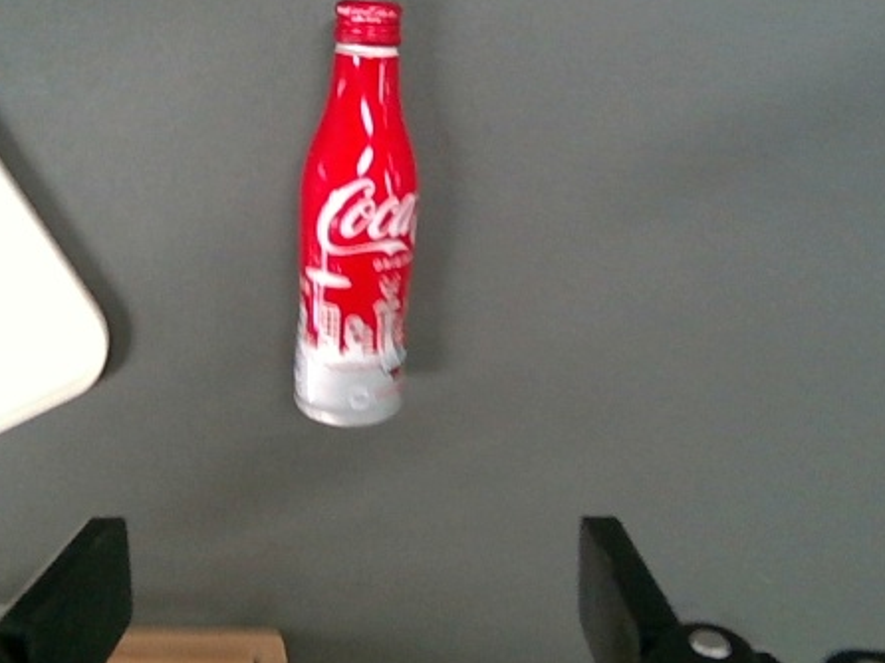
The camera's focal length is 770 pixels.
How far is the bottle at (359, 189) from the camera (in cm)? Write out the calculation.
Real span ≈ 18.4 cm
Endpoints: (348, 426), (368, 1)
Span in pixels = √((368 - 348)² + (426 - 1)²) = 425 px
Distance from the camera = focal length × real span / span in pixels = 770 × 18.4 / 425 = 33.3 cm
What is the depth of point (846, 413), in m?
0.40
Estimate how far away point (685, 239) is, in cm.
37.1
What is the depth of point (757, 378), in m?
0.40
